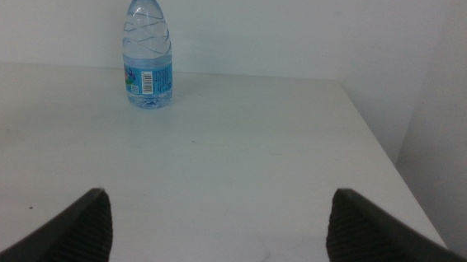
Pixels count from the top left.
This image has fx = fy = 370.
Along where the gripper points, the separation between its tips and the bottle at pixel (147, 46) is 38.2 centimetres.
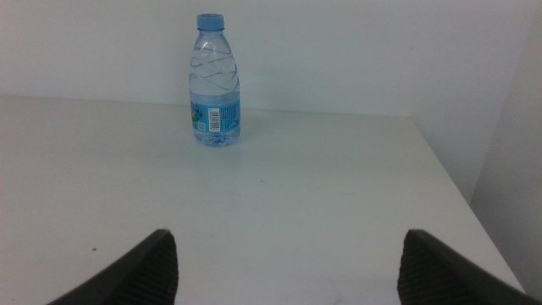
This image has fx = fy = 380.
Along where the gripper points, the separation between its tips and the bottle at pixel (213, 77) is 38.2 centimetres.
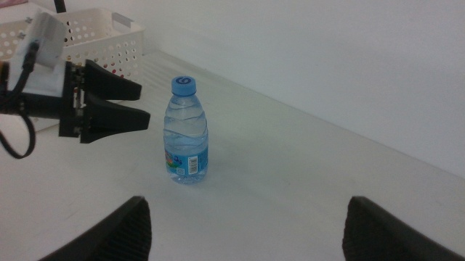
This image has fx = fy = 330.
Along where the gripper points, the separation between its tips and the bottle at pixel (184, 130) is 31.5 centimetres.
